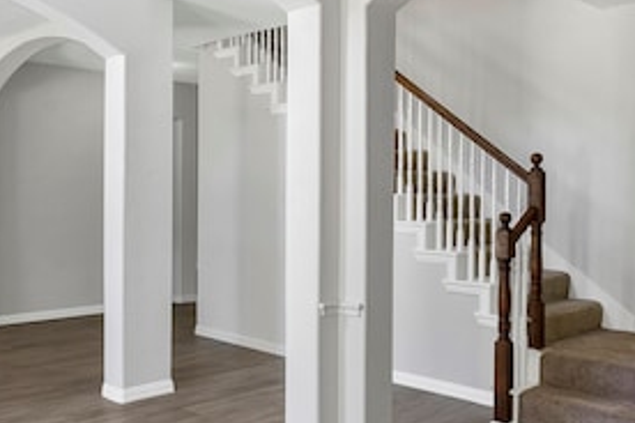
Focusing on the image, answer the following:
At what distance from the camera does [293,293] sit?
12.3 ft

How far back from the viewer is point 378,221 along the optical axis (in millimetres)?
3674

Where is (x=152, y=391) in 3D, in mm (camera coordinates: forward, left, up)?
(5038, 1140, -1245)

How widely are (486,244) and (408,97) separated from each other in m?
1.48

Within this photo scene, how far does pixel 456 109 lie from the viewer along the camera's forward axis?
6.39 meters

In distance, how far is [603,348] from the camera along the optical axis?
4.72 m

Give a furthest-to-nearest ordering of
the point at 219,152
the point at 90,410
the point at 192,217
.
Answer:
the point at 192,217 → the point at 219,152 → the point at 90,410

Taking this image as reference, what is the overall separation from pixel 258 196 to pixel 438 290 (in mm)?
2109

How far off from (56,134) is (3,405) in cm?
406

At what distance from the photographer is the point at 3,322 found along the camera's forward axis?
25.3 feet

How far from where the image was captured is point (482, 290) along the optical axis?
4.98 metres

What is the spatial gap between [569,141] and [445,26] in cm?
153

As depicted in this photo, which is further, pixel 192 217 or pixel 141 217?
pixel 192 217

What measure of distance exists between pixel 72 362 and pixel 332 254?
3380 millimetres

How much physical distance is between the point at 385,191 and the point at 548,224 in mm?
2625

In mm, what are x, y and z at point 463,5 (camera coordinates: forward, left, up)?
(6277, -1238, 1758)

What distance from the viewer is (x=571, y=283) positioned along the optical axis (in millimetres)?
5668

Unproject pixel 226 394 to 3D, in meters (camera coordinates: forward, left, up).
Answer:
(5.13, 0.64, -1.28)

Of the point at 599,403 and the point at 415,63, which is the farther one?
the point at 415,63

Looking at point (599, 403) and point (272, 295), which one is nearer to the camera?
point (599, 403)

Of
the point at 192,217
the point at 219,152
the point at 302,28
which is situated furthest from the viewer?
the point at 192,217

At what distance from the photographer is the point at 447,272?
204 inches

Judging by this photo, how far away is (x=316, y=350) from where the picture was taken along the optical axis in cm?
362
